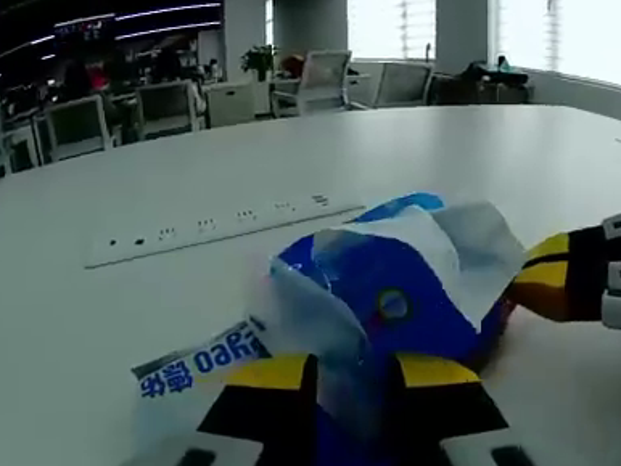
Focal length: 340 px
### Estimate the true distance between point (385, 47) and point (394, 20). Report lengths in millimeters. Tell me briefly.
The distance from point (385, 47) to point (394, 20) is 335 mm.

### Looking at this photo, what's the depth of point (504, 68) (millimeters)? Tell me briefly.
From the lens, point (504, 68) is about 1703 mm away.

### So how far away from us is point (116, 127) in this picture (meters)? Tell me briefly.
Measured from the camera, point (116, 127) is 2.140 m away.

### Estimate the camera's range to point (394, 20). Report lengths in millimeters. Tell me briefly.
The range from the camera to point (394, 20) is 2898 mm.

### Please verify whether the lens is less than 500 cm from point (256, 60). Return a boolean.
true

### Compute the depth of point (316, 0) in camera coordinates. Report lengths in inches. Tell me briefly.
Along the camera's viewing axis, point (316, 0) is 161.6 in out.

